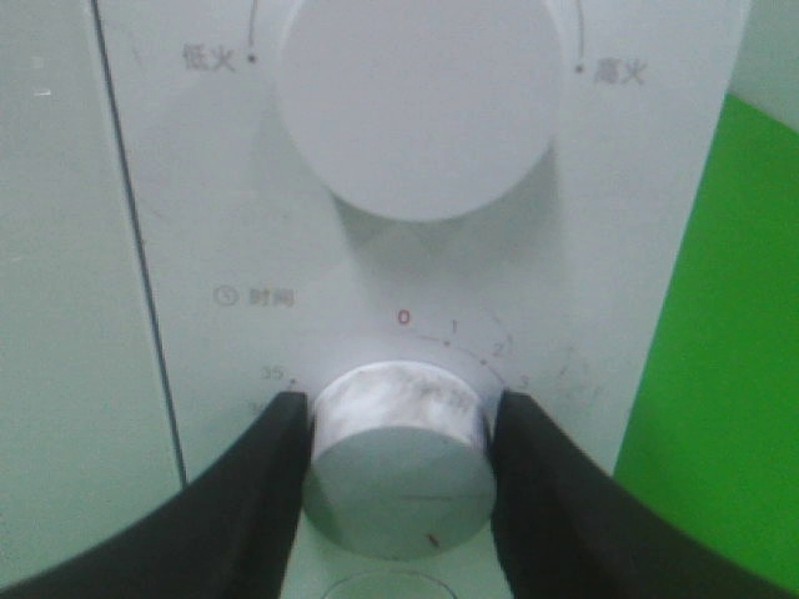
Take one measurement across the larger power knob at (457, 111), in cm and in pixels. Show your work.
Physical span: about 3.6 cm
Edge pixels: (280, 111), (557, 111)
Span in the image = 557 - 280 = 277 px
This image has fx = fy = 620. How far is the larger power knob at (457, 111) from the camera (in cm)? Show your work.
Distance = focal length * physical span / span in the image = 620 * 3.6 / 277 = 8.1 cm
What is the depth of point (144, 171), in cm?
10.2
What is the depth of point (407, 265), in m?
0.109
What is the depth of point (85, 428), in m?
0.130
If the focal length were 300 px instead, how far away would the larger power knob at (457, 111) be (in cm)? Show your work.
Distance = focal length * physical span / span in the image = 300 * 3.6 / 277 = 3.9 cm
